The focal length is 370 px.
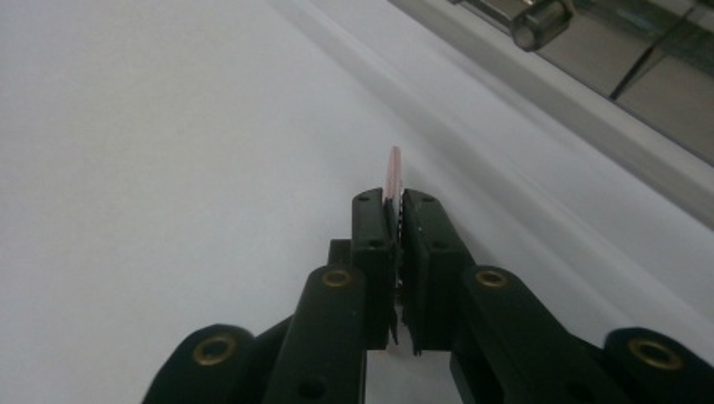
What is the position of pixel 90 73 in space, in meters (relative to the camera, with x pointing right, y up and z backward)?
(-0.125, 0.061, -0.171)

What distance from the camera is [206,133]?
5.86 inches

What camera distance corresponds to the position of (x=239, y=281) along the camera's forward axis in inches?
4.79

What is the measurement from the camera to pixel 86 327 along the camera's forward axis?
0.397 feet

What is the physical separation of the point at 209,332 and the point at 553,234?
0.342 feet

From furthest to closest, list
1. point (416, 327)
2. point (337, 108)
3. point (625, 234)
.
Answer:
point (337, 108)
point (625, 234)
point (416, 327)

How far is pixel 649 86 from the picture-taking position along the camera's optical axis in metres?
0.08

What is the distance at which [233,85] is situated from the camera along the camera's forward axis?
0.518 ft

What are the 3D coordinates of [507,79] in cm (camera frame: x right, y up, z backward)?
(5.9, 4.8, -14.3)

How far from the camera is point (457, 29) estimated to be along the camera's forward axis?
157mm

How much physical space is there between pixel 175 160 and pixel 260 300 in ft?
0.22

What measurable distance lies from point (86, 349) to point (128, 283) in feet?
0.07

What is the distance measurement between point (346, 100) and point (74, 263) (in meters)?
0.12

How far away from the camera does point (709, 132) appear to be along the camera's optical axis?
79mm

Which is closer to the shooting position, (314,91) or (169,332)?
(169,332)

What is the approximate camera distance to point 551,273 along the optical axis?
4.41 inches

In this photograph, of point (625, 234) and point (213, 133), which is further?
point (213, 133)
